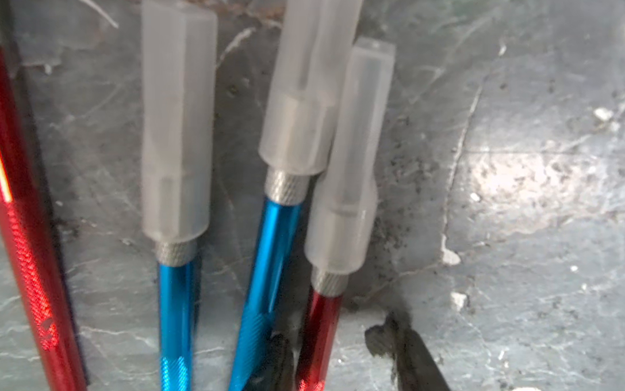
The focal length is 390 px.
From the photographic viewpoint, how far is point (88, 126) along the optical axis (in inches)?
3.15

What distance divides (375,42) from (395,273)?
0.049m

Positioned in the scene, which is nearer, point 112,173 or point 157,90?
point 157,90

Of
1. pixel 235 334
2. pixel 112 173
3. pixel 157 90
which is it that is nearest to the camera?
pixel 157 90

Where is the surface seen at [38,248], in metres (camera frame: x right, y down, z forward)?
(-0.058, 0.010, 0.090)

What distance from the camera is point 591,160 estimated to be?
70mm

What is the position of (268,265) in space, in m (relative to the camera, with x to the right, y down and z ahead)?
(-0.009, 0.013, 0.083)

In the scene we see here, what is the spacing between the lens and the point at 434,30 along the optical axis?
0.203 feet

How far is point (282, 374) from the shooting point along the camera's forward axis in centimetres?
8.9

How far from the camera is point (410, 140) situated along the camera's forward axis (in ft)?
0.238

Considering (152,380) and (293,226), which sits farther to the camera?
(152,380)

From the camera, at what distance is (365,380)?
0.108 meters

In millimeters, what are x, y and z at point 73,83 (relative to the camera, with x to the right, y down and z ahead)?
(-45, -20, 76)

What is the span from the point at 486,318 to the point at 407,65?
60mm

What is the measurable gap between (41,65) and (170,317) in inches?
2.15

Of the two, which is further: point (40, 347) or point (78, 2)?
point (40, 347)

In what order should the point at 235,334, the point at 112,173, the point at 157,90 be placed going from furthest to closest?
the point at 235,334
the point at 112,173
the point at 157,90

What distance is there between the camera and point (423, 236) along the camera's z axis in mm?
83

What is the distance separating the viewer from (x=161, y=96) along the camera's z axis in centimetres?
6.5

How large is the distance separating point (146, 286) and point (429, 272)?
67 mm

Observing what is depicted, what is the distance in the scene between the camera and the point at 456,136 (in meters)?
0.071
